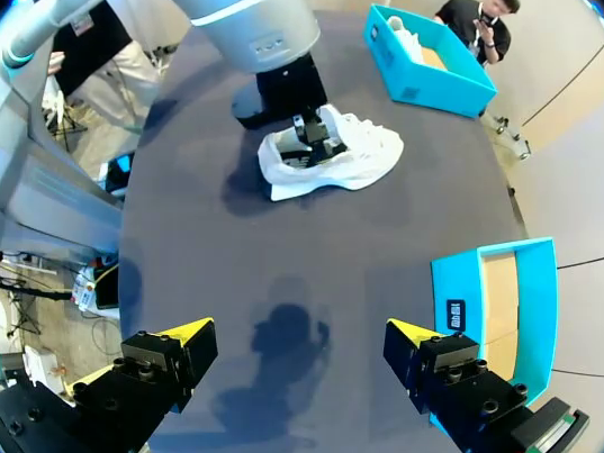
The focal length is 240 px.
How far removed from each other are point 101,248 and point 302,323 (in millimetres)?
809

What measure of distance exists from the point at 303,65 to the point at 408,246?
365mm

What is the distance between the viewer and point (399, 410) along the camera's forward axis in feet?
1.11

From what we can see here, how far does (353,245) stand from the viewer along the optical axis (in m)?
0.42

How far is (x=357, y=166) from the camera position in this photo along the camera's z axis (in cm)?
39.6

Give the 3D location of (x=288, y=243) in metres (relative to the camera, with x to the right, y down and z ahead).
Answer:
(-0.024, 0.030, 0.417)

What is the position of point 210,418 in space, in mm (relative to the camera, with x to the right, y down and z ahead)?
(-178, 371, 321)

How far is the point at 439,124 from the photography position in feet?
1.68

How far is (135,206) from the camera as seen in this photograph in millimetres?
422

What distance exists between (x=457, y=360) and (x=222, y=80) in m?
0.69

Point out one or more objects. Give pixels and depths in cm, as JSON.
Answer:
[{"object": "shoe", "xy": [359, 157], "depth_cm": 37.9}]

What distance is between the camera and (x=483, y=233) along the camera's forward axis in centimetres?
44.1

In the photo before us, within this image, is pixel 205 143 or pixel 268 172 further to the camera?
pixel 205 143

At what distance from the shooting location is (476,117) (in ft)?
1.77

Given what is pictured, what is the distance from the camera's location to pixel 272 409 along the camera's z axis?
13.22 inches

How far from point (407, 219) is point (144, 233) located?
21.00 inches

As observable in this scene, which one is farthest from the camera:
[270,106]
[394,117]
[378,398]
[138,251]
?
[394,117]

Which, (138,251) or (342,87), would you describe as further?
(342,87)
